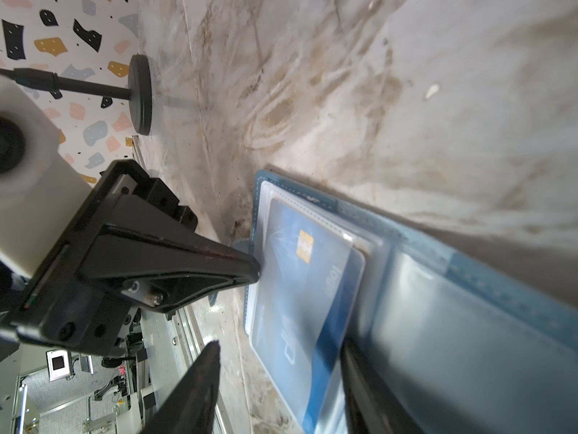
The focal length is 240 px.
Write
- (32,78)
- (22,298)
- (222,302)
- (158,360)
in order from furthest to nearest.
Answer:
(158,360)
(32,78)
(222,302)
(22,298)

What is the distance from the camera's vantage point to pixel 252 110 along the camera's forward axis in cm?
14.1

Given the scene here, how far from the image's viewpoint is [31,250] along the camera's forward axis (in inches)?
4.19

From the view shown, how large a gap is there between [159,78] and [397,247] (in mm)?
358

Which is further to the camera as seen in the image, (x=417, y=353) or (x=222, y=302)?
(x=222, y=302)

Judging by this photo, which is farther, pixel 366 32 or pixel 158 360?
pixel 158 360

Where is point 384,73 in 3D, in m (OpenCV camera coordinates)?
(0.030, -0.043, 0.078)

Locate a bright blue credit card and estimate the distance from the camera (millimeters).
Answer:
(299, 301), 106 millimeters

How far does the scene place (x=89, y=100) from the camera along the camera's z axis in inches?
18.75

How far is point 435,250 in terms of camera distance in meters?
0.069

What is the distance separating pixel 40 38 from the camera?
1.301 feet

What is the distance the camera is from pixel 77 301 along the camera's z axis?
108mm

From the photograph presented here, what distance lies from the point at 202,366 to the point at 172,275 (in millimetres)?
53

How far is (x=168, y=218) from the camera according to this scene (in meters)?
0.127

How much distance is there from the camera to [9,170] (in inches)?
3.11

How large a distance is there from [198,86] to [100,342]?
7.28 inches

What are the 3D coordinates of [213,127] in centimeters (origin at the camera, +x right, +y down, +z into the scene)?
(-6.0, -6.5, 18.8)

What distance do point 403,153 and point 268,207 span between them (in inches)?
2.60
